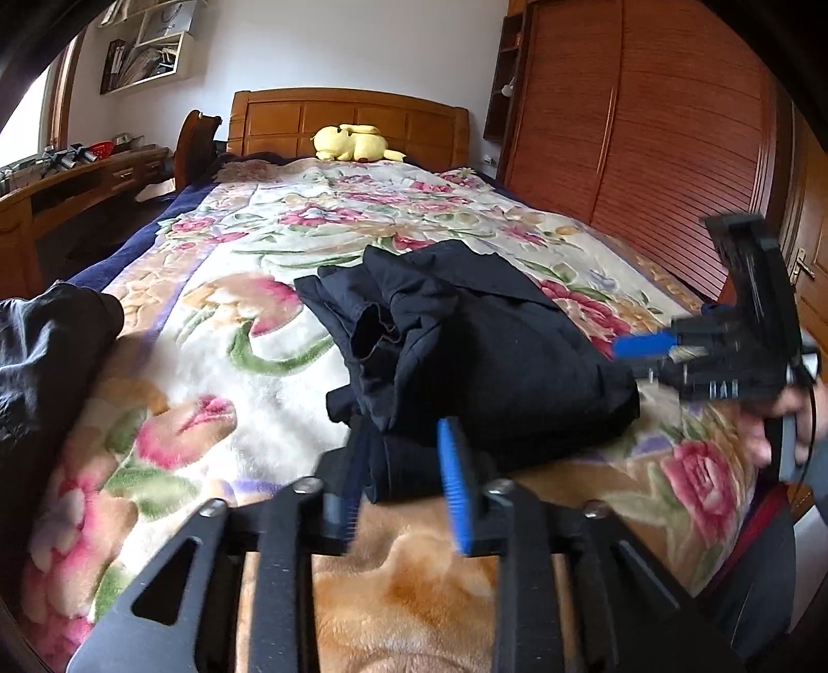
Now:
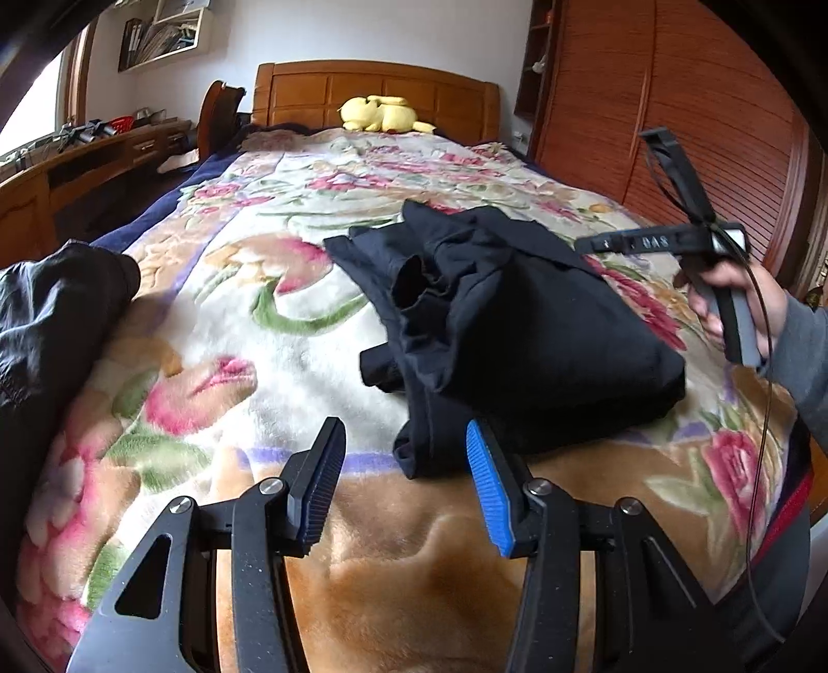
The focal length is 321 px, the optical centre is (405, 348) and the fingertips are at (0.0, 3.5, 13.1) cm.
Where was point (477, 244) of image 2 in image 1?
[425, 295]
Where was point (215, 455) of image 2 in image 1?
[203, 487]
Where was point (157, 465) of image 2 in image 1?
[152, 496]
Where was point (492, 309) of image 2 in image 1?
[430, 363]
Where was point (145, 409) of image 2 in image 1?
[136, 445]
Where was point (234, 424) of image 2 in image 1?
[218, 459]
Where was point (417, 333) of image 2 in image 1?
[373, 377]
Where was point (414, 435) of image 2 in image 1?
[374, 465]
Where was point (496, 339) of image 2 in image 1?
[438, 385]
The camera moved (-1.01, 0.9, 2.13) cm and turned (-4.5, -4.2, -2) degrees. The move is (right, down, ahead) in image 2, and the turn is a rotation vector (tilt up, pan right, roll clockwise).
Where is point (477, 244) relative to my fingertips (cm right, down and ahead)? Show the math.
In image 1: (425, 295)
Lens distortion: too large to triangulate
Depth ≈ 14.9 cm
Right of the camera ≈ 3.5 cm
Down from the camera ≈ -5.1 cm
Offset = (right, down, depth) - fingertips = (3.5, -5.1, 14.9) - (0.0, 3.5, 13.1) = (3.5, -8.6, 1.8) cm
Would closing now pinch that exact spot? no
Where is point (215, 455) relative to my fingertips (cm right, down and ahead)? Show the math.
In image 1: (203, 487)
Lens distortion: too large to triangulate
Depth ≈ 13.2 cm
Right of the camera ≈ -9.4 cm
Down from the camera ≈ 5.3 cm
Offset = (right, down, depth) - fingertips = (-9.4, 5.3, 13.2) - (0.0, 3.5, 13.1) = (-9.4, 1.8, 0.1) cm
Would closing now pinch that exact spot? no
